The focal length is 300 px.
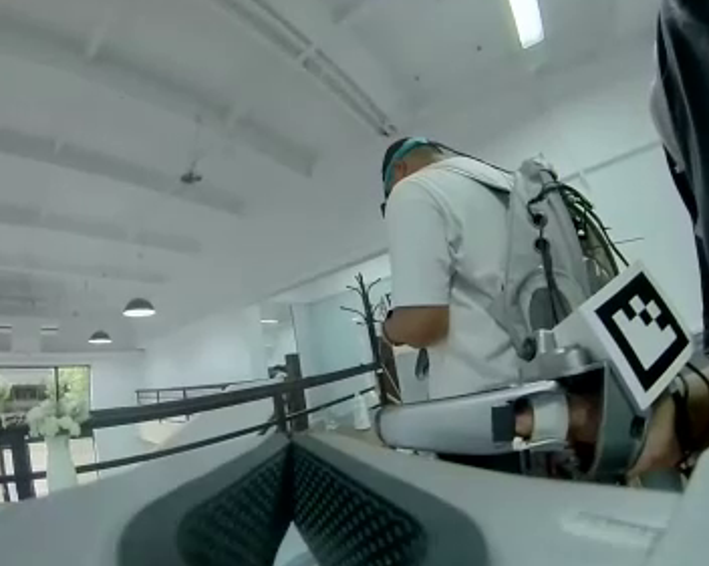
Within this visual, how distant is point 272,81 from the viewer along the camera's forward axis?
2.462m

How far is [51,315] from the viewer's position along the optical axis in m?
4.166

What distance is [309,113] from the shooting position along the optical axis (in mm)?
2976

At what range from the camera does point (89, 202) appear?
3.064 meters

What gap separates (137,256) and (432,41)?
5.333m

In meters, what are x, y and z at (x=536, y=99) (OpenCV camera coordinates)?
(1.766, -1.674, 2.519)

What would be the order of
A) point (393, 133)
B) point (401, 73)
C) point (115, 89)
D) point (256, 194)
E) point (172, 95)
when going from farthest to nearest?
point (256, 194) > point (393, 133) > point (401, 73) > point (172, 95) > point (115, 89)

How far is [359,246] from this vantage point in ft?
11.521

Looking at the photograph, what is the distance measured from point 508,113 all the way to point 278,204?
9.853ft

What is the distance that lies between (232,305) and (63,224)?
9.552 feet

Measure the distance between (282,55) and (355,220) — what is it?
1.940 meters

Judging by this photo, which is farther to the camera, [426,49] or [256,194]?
[256,194]

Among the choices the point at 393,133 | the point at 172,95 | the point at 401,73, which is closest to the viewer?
the point at 172,95

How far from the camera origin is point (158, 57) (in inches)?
71.81

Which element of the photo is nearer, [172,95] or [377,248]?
[172,95]

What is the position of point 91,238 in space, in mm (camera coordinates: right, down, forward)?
(-4041, -739, 3612)

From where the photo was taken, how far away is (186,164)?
3.210 meters

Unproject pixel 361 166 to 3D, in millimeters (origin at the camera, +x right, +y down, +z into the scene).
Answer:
(112, -1365, 3494)

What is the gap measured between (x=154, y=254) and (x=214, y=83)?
140.27 inches

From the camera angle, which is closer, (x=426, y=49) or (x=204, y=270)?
(x=426, y=49)

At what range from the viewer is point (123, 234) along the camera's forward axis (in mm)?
3883

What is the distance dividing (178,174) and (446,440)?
4150mm

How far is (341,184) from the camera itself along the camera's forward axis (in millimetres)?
3647
